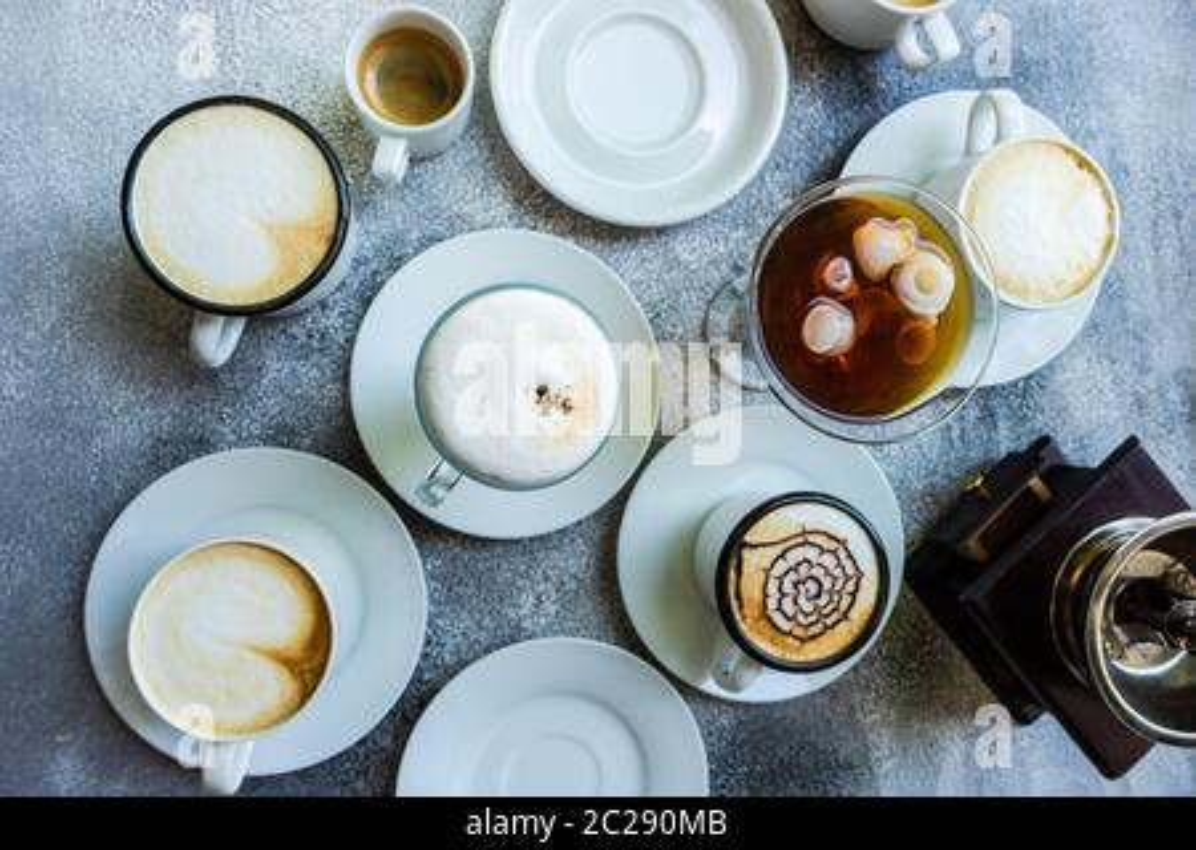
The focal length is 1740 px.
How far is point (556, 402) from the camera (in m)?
0.71
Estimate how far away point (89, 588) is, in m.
0.77
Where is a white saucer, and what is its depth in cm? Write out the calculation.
Position in the image: (253, 511)
Edge pixels: (107, 535), (421, 641)
Span in pixels = √((421 − 107)² + (641 − 535)²) = 331 px
Actual span ≈ 14.7 cm
Depth = focal length × actual span ÷ span in pixels = 1740 × 14.7 ÷ 331 = 77.3 cm
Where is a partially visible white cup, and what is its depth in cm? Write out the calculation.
Position in the image: (995, 139)
Edge pixels: (971, 110), (1091, 290)
Span in pixels = √((1091 − 971)² + (290 − 110)²) = 216 px
Actual span ≈ 9.8 cm
Depth = focal length × actual span ÷ span in pixels = 1740 × 9.8 ÷ 216 = 78.9 cm
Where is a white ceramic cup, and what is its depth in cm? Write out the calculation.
Position in the image: (235, 317)
Edge pixels: (219, 367), (253, 99)
Span in pixels = √((253 − 219)² + (367 − 99)²) = 270 px
Actual span ≈ 11.7 cm
Depth = focal length × actual span ÷ span in pixels = 1740 × 11.7 ÷ 270 = 75.4 cm
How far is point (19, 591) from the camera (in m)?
0.78
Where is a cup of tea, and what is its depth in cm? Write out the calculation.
Position in the image: (862, 312)
Edge pixels: (708, 336), (992, 290)
Span in pixels = √((992 − 708)² + (336 − 290)²) = 288 px
Actual span ≈ 12.2 cm
Depth = focal length × actual span ÷ span in pixels = 1740 × 12.2 ÷ 288 = 73.7 cm
